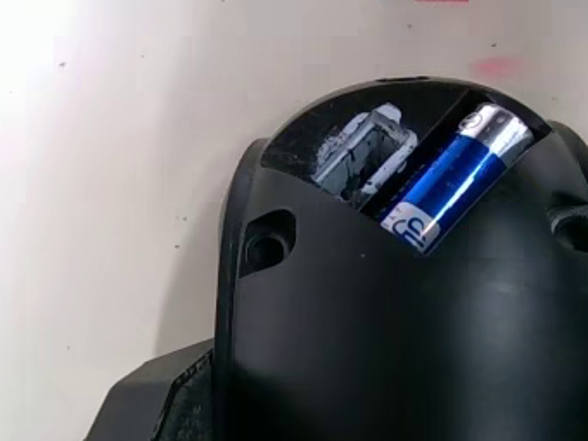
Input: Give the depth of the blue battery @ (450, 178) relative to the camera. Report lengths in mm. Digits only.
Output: 92
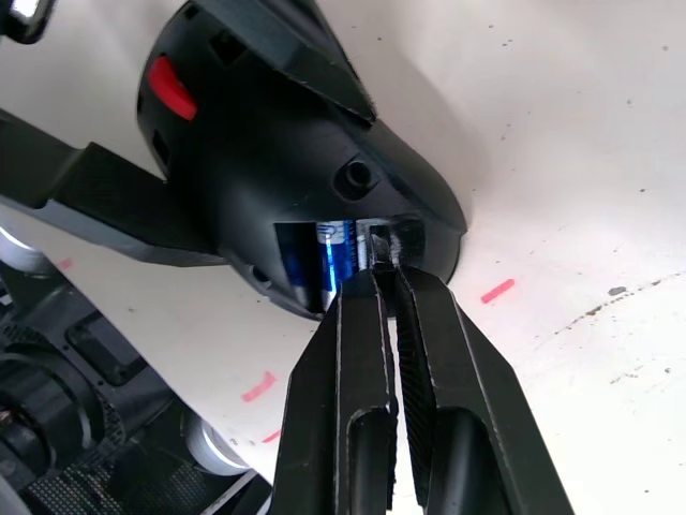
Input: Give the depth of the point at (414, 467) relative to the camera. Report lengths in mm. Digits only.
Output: 67
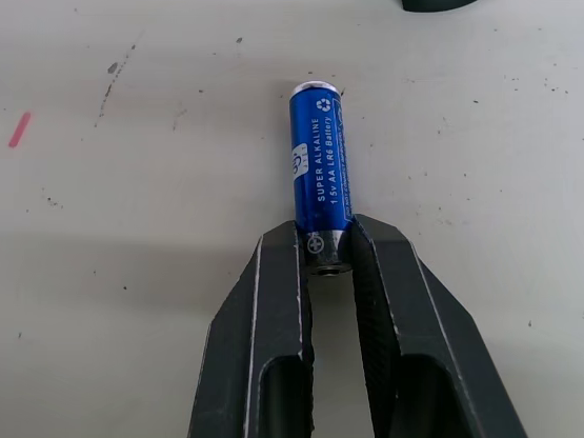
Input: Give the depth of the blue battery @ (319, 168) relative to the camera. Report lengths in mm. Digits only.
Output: 98
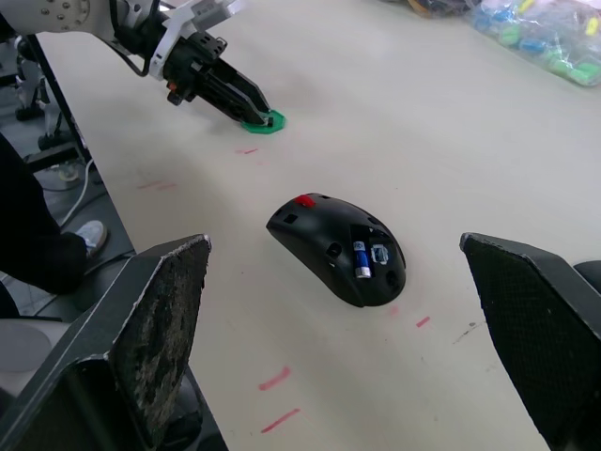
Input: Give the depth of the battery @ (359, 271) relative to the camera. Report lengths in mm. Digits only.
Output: 220
